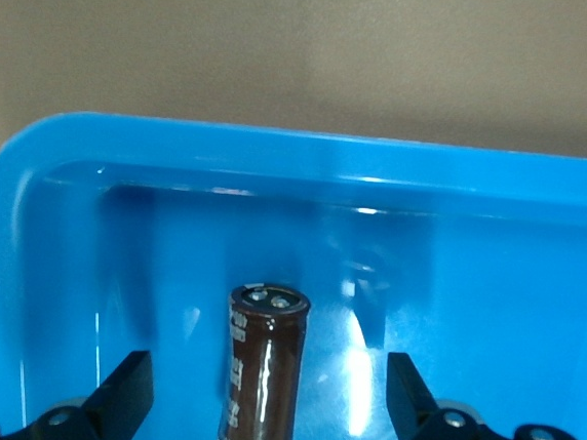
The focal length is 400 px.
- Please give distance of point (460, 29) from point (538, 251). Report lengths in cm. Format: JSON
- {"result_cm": 9.1}
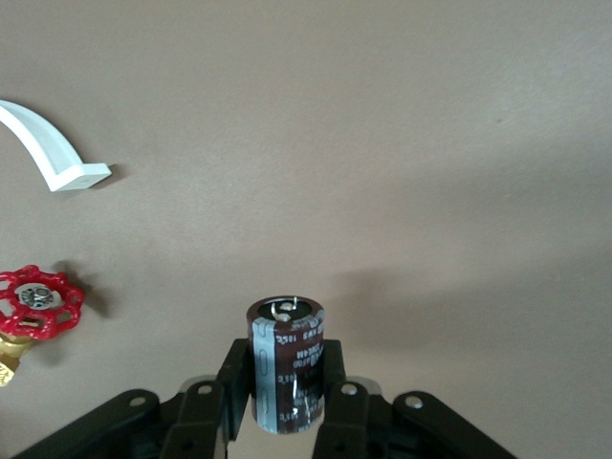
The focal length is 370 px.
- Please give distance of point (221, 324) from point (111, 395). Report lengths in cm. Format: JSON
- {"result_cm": 9.9}
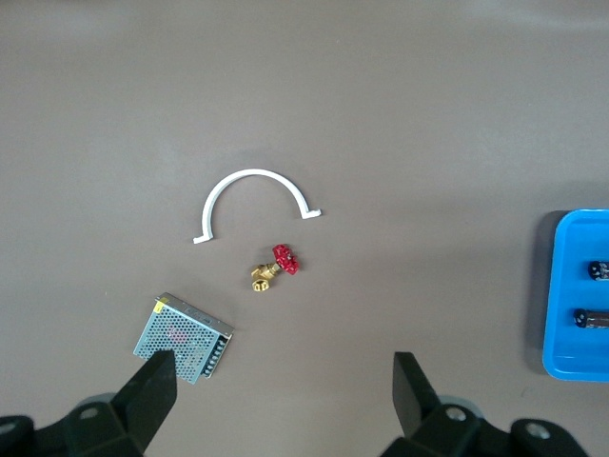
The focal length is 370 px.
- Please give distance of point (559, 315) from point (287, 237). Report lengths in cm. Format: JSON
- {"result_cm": 44.8}
